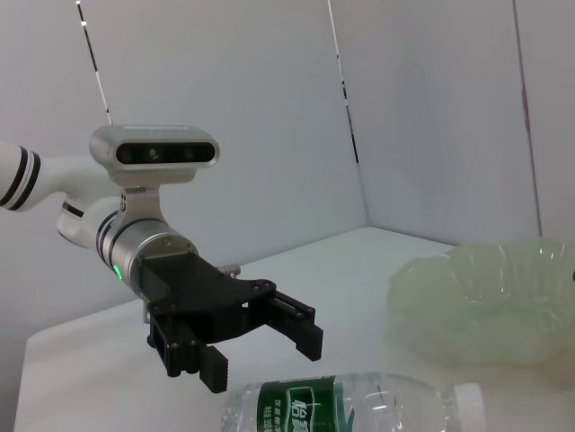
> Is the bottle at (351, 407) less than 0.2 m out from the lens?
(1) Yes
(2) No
(2) No
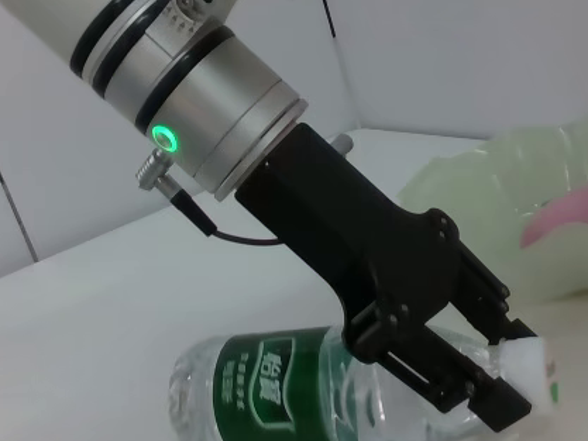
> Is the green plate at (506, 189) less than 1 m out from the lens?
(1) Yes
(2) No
(1) Yes
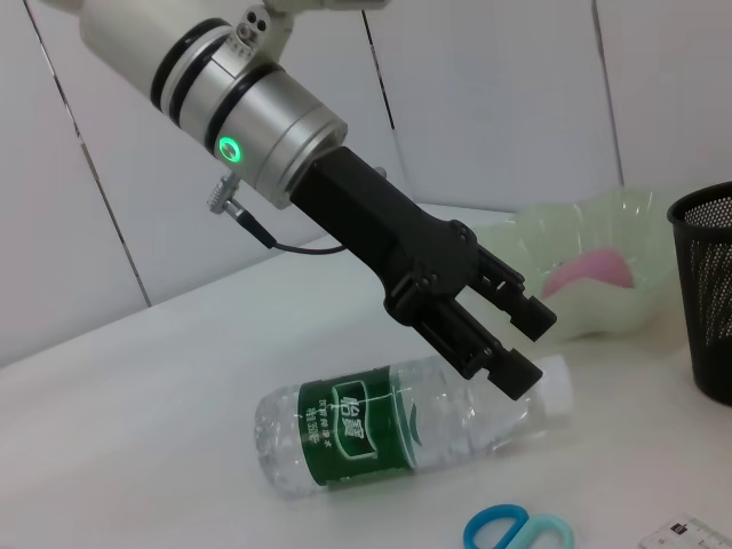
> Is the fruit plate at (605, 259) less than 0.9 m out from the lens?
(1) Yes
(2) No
(1) Yes
